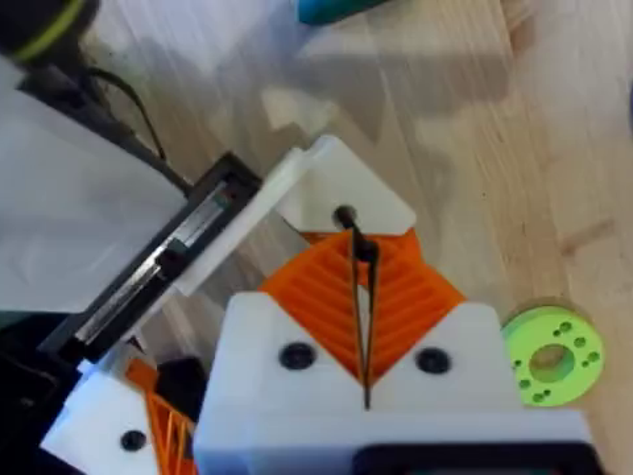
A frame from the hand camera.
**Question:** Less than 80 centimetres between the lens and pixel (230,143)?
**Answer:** yes

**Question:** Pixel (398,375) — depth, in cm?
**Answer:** 13.4 centimetres

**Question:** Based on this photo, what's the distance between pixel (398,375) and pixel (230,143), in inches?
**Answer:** 10.5 inches

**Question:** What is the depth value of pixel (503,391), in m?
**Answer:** 0.126 metres

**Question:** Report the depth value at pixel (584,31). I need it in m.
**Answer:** 0.320 metres

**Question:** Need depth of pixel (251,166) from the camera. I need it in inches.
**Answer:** 14.4 inches

